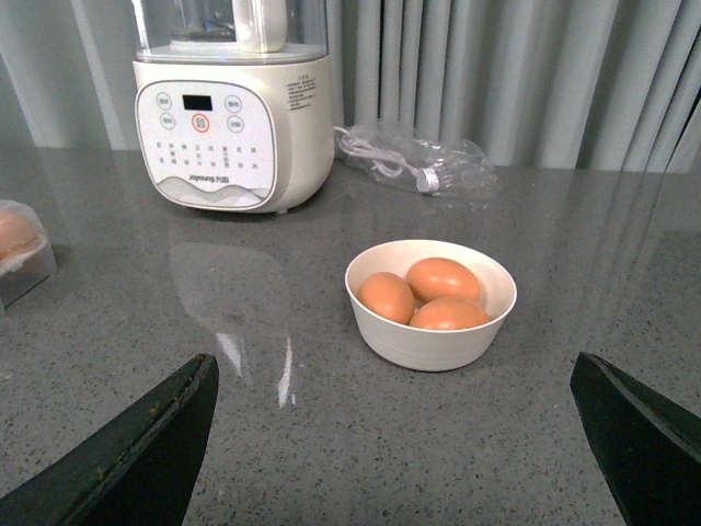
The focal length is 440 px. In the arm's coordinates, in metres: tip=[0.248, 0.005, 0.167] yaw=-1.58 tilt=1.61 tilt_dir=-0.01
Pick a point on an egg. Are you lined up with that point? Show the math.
Egg: pixel (383, 293)
Where the gripper would land, going straight down: below the picture
Offset right in the picture ≈ 0.011 m
Offset up in the picture ≈ 0.182 m
Picture right, in the arm's axes = (cos(yaw), sin(yaw)) = (cos(-1.58), sin(-1.58)) = (-0.009, -1.000)
Picture up, in the arm's axes = (-sin(yaw), cos(yaw)) = (1.000, -0.009)
Move = offset right × picture right + offset up × picture up = 0.011 × (-0.009, -1.000) + 0.182 × (1.000, -0.009) = (0.182, -0.013) m
Target = tip + move = (0.248, 0.005) + (0.182, -0.013) = (0.430, -0.008) m
Distance to move = √(0.182² + (-0.013)²) = 0.182 m
Lined up (within 0.02 m)? 0.182 ≥ 0.02, so no
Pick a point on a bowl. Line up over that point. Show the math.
Bowl: pixel (420, 350)
Where the gripper would land, going straight down: below the picture
Offset right in the picture ≈ 0.032 m
Offset up in the picture ≈ 0.141 m
Picture right, in the arm's axes = (cos(yaw), sin(yaw)) = (cos(-1.58), sin(-1.58)) = (-0.009, -1.000)
Picture up, in the arm's axes = (-sin(yaw), cos(yaw)) = (1.000, -0.009)
Move = offset right × picture right + offset up × picture up = 0.032 × (-0.009, -1.000) + 0.141 × (1.000, -0.009) = (0.141, -0.033) m
Target = tip + move = (0.248, 0.005) + (0.141, -0.033) = (0.389, -0.028) m
Distance to move = √(0.141² + (-0.033)²) = 0.145 m
Already lined up (within 0.02 m)? 0.145 ≥ 0.02, so no
